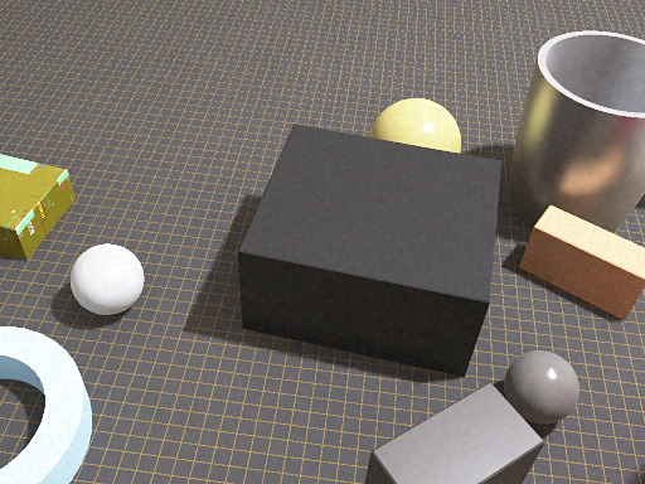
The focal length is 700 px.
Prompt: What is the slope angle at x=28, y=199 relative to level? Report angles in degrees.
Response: 0 degrees

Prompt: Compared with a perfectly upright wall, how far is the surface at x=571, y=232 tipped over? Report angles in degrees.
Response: 90 degrees

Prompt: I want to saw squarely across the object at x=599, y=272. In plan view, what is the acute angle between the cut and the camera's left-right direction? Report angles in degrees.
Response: 57 degrees

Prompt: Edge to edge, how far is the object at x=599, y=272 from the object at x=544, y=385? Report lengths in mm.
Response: 74 mm

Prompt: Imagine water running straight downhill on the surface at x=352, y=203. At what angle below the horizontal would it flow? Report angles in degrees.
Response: 0 degrees

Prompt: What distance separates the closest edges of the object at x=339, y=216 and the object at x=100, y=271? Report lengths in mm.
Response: 63 mm

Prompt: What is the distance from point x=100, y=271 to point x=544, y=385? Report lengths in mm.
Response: 254 mm

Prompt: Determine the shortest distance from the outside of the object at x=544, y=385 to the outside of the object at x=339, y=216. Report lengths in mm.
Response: 21 mm

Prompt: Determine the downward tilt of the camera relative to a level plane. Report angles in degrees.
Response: 46 degrees

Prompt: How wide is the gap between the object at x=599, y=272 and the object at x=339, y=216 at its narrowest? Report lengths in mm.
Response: 28 mm

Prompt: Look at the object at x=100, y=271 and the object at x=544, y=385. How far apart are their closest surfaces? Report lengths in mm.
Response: 219 mm

